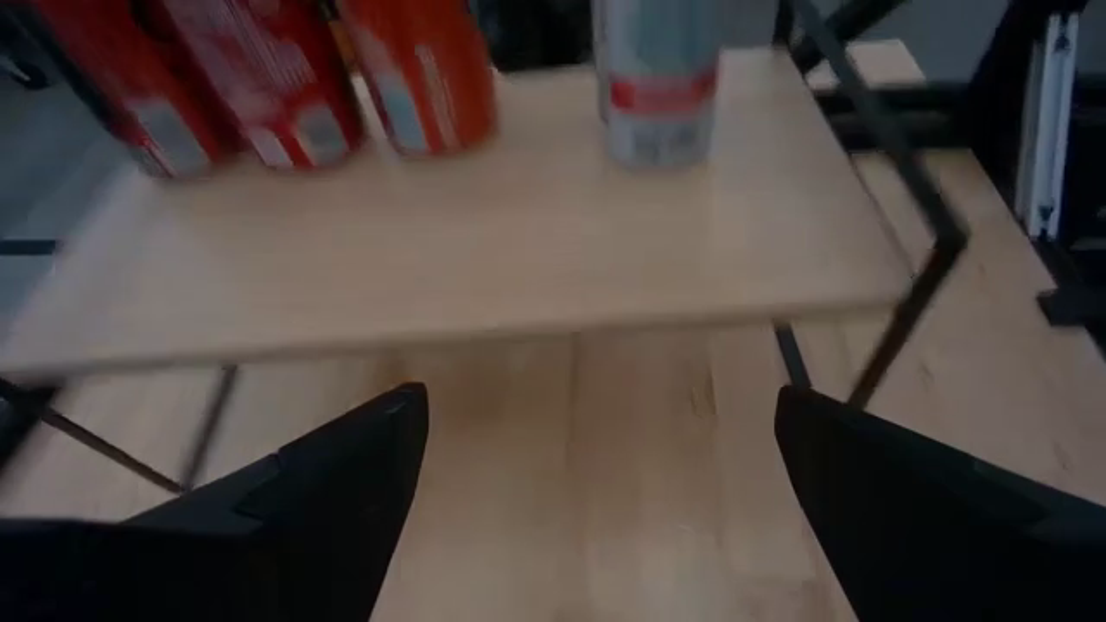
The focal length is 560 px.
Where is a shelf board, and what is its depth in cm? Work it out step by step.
Pixel: (508, 241)
Opposite edges: (77, 237), (856, 177)
Size in pixels = √((856 − 77)² + (237 − 177)²) = 781 px
True size ≈ 39.7 cm
Depth = focal length × true size ÷ size in pixels = 560 × 39.7 ÷ 781 = 28.5 cm
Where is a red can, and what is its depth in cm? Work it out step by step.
Pixel: (420, 44)
Opposite edges: (370, 86), (485, 43)
Size in pixels = √((485 − 370)² + (86 − 43)²) = 123 px
True size ≈ 6.0 cm
Depth = focal length × true size ÷ size in pixels = 560 × 6.0 ÷ 123 = 27.3 cm
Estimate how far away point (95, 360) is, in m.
0.243
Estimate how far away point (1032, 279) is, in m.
0.391
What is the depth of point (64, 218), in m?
1.994
